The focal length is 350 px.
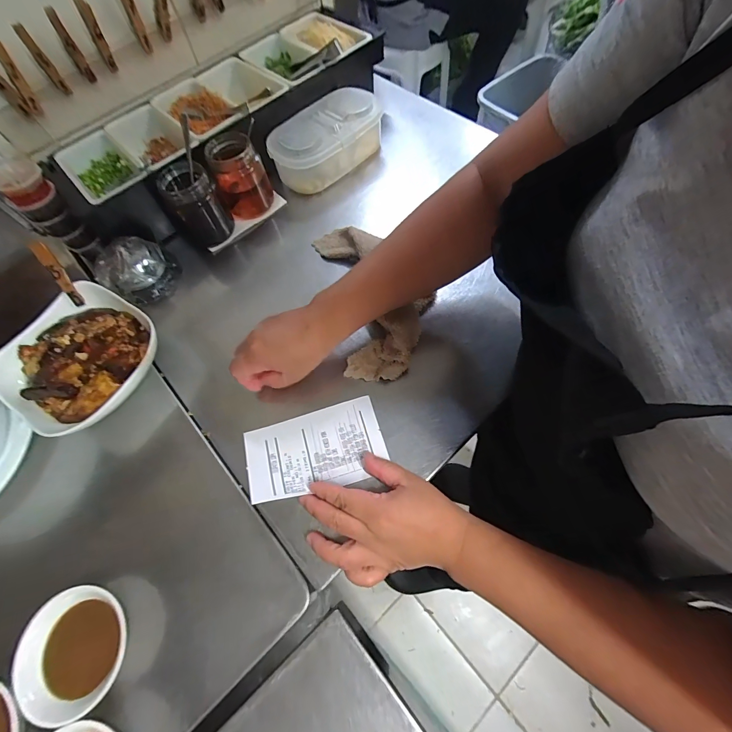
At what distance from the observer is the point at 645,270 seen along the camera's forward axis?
0.176m

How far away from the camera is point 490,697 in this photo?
884mm

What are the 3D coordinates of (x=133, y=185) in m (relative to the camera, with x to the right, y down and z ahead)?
(-0.282, -0.218, 0.408)

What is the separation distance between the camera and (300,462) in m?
0.339

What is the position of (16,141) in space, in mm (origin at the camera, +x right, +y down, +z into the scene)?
(-428, -275, 409)

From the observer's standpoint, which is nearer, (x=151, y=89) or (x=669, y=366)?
(x=669, y=366)

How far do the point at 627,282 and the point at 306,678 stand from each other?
1.151ft

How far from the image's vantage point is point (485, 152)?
30.3cm

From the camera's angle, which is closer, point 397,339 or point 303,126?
point 397,339

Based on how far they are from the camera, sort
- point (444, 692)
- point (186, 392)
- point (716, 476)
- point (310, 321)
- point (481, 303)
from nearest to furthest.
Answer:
point (716, 476) < point (310, 321) < point (481, 303) < point (186, 392) < point (444, 692)

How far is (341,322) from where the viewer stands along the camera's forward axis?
0.325 meters

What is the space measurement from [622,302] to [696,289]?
0.027 metres

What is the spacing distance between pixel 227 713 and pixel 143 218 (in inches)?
20.47

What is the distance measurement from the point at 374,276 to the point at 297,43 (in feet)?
1.570

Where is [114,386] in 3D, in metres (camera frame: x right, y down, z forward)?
(-0.255, 0.021, 0.344)

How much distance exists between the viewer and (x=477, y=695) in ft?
2.903

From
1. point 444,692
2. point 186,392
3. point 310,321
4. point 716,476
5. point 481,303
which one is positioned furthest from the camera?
point 444,692

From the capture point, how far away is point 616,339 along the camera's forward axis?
0.617ft

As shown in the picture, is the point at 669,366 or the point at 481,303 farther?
the point at 481,303

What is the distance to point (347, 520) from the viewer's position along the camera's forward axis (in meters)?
0.292

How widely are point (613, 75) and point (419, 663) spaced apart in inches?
45.61

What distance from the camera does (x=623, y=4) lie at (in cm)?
19.4

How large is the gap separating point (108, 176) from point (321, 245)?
0.319 m
